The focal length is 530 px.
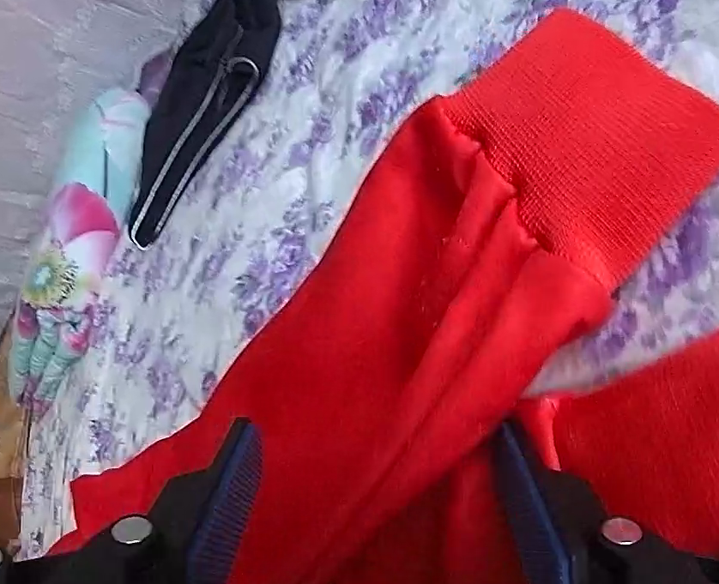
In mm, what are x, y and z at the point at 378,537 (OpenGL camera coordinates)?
(5, -67, -134)

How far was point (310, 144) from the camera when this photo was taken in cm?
29.6

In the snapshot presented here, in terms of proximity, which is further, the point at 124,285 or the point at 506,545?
the point at 124,285

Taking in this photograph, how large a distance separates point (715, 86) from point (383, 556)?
0.154 m

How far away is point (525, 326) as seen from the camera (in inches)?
4.19

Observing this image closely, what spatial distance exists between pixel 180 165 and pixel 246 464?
45.5 centimetres

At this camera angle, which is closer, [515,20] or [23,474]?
[515,20]

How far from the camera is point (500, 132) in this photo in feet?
0.426

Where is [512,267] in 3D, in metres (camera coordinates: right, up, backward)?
(0.034, 0.006, -0.115)

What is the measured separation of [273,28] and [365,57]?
0.780 ft

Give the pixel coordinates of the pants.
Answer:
[448, 294]

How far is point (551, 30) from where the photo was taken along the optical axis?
13.0cm

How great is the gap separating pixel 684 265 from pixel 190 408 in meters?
0.269

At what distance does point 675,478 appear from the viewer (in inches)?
3.18

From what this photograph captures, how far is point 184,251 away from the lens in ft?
1.412

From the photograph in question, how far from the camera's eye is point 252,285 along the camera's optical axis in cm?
27.5

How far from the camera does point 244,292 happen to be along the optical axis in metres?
0.279

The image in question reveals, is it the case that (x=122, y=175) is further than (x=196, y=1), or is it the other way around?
(x=122, y=175)
